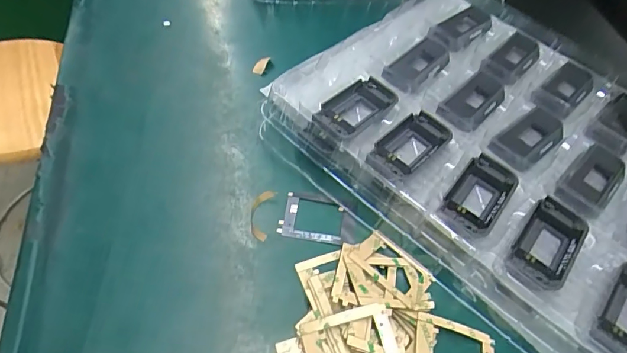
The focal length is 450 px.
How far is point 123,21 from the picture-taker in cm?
44.8

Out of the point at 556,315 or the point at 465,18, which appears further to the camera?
the point at 465,18

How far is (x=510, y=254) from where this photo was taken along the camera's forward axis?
299 mm

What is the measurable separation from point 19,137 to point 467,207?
69.4cm

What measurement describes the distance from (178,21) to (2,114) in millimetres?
468

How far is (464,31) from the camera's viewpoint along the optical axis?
17.75 inches

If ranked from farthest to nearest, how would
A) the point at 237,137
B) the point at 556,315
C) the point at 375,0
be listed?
the point at 375,0 > the point at 237,137 > the point at 556,315

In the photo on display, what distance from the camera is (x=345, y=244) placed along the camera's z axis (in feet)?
1.034

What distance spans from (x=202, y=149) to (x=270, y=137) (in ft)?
0.180

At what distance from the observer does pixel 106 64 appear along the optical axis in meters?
0.410

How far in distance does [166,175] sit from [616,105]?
0.407m

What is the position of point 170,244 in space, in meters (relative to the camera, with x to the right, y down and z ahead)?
(-0.097, 0.046, 0.304)

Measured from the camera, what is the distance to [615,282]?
0.299 meters

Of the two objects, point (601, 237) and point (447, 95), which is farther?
point (447, 95)

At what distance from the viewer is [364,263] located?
11.89 inches

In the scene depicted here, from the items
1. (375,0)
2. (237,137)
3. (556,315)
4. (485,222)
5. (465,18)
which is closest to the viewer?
(556,315)

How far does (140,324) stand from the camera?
10.72 inches

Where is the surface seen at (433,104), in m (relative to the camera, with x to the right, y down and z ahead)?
(0.101, -0.061, 0.379)

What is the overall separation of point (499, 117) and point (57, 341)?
1.184ft

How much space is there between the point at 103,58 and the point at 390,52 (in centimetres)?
26.5

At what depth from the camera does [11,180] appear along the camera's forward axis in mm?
1120

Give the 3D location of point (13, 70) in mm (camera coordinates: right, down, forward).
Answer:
(-546, -192, 816)

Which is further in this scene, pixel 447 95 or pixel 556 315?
pixel 447 95
